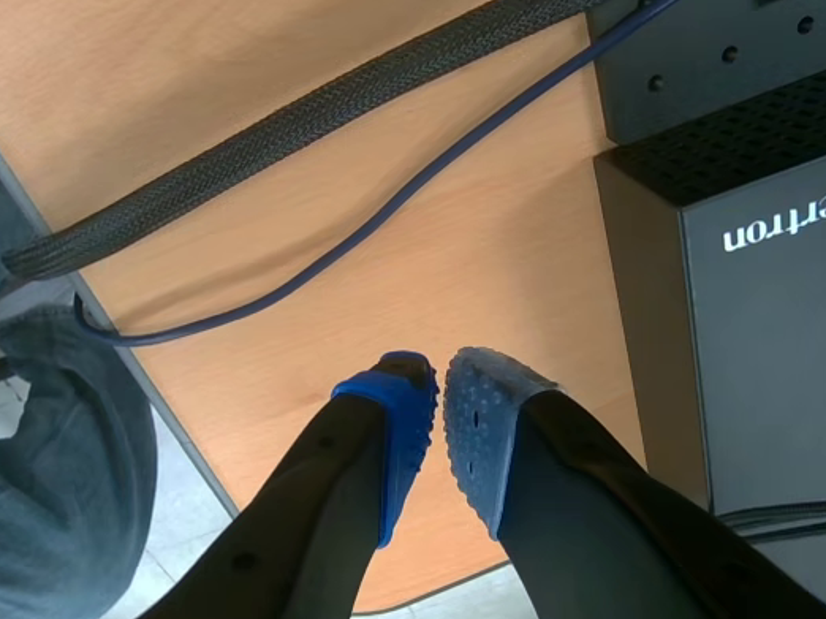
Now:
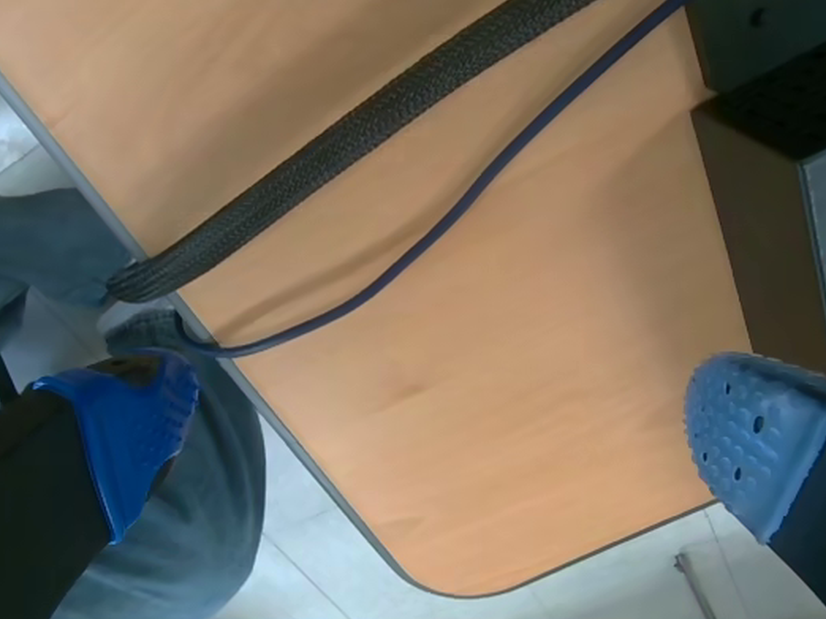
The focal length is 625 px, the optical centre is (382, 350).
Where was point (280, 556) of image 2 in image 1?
[162, 574]
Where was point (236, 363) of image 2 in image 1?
[135, 353]
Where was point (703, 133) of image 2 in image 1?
[602, 178]
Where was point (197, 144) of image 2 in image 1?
[117, 123]
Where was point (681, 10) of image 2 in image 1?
[591, 64]
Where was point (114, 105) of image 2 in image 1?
[33, 70]
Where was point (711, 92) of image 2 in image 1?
[612, 143]
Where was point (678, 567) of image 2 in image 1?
hidden
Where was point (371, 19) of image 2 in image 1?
[306, 27]
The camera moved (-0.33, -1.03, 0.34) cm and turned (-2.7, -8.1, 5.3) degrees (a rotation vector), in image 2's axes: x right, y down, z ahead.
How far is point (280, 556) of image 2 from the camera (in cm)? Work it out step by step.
Match in image 1: (162, 574)
Lens distortion: small
Corrected for the turn = (162, 574) rotated by (2.7, 8.1, -5.3) degrees = (279, 548)
Shift in y = 548 − 556 = -8 px, too small to triangulate
Depth ≈ 137.2 cm
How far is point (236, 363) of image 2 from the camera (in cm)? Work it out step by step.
Match in image 1: (135, 353)
Lens distortion: small
Corrected for the turn = (135, 353) rotated by (2.7, 8.1, -5.3) degrees = (232, 342)
Shift in y = 342 − 363 = -21 px
Pixels from centre = 342 − 350 = -8 px
Depth = (focal length × move down − pixels from centre × move ahead) / shift = (625 × (-1.03) − (-8) × 0.34) / (-21) = (-643.75 − (-2.72)) / (-21) = -641.03 / (-21) = 30.5 cm
